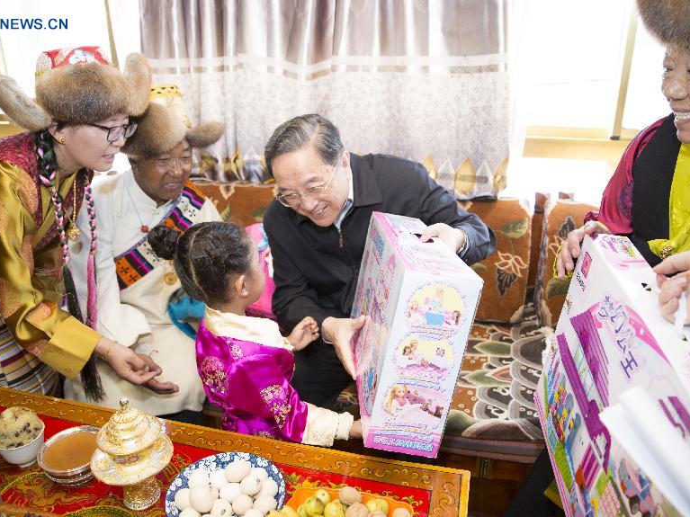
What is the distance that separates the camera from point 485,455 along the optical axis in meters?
1.76

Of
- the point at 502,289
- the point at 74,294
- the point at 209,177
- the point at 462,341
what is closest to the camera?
the point at 462,341

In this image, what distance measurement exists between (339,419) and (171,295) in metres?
1.03

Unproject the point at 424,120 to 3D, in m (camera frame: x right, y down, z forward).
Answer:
(0.37, -0.64, 2.47)

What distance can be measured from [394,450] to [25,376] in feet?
4.62

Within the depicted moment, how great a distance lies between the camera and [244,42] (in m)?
2.52

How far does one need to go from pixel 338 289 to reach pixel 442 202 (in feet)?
1.56

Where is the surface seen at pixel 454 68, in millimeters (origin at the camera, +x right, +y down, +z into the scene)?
(488, -845, 2378)

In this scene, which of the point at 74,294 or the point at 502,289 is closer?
the point at 74,294

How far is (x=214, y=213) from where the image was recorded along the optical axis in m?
2.27

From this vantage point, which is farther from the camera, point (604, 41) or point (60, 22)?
point (60, 22)

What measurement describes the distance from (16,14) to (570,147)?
3180 mm

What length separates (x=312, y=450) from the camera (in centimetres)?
129

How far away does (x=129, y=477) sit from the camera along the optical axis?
1083 millimetres

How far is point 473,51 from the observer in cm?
233

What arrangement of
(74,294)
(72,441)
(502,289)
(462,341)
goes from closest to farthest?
(462,341) < (72,441) < (74,294) < (502,289)

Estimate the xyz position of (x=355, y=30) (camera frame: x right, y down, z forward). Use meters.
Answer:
(0.05, -1.04, 2.43)

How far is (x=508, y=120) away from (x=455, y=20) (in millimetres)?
491

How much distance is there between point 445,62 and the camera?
93.8 inches

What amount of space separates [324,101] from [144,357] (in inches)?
57.5

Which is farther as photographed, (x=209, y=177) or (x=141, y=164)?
(x=209, y=177)

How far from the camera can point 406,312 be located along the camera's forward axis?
1005 millimetres

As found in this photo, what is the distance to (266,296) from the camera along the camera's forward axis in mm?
2148
